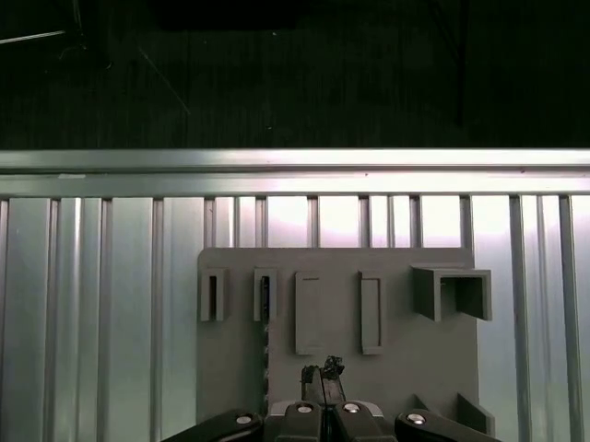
Q1. Could you estimate how far the grey holder block at <415, 369> is from the camera in inches?
A1. 10.5

Q2. What's the depth to the spot at pixel <51, 341> in inches?
A2. 10.6

Q3. The spot at pixel <265, 310> and the spot at pixel <558, 387>: distance in inches?
A3. 9.1

Q4. Could you work out the distance between the spot at pixel <51, 341> and the grey holder block at <415, 369> in inches?
A4. 10.7

